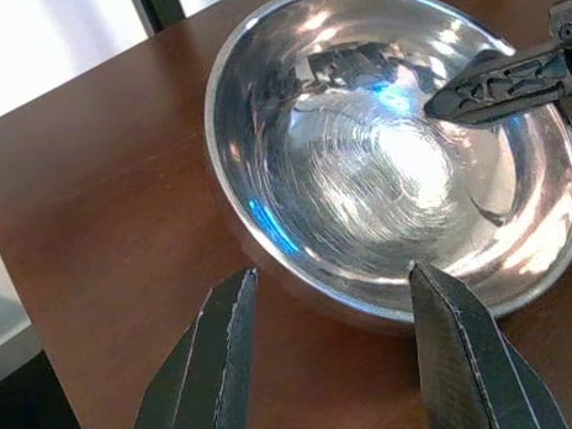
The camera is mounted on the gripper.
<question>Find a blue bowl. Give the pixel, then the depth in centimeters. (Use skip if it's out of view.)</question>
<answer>skip</answer>
<question>bowl visible? Answer yes or no.</question>
<answer>yes</answer>
